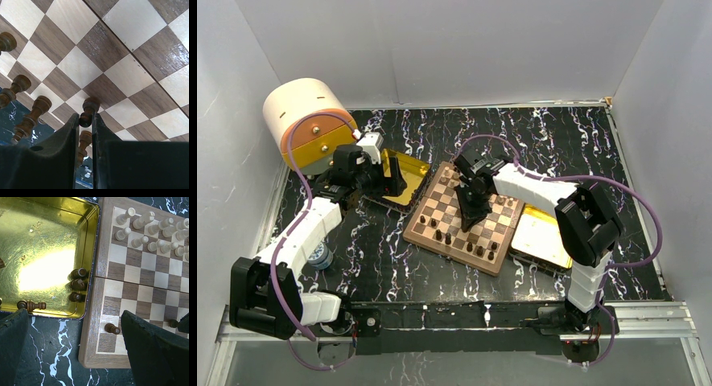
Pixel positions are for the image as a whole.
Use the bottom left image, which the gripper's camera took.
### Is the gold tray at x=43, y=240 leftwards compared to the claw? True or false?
True

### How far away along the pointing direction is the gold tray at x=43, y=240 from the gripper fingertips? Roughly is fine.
15 cm

